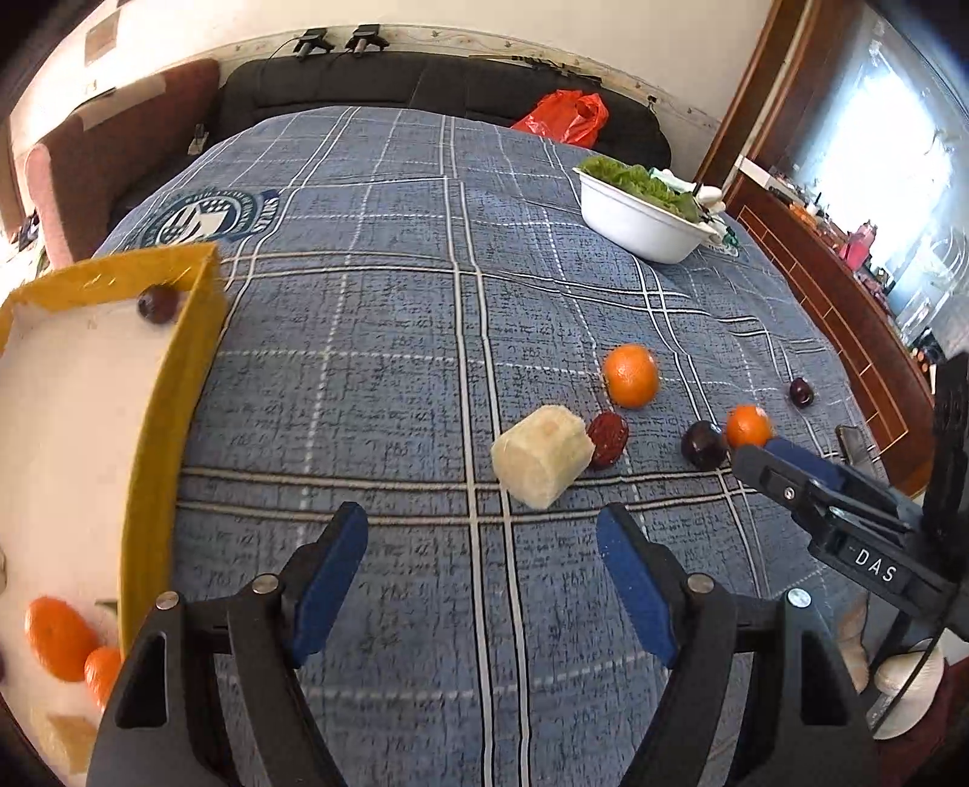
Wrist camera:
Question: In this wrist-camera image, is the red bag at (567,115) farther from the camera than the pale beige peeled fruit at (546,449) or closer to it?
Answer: farther

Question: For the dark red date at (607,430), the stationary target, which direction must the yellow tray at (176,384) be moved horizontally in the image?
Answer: right

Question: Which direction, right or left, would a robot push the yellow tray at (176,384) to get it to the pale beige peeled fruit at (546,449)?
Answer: right

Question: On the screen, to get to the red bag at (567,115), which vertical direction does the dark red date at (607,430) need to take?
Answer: up

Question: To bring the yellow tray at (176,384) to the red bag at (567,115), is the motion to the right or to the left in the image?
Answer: right

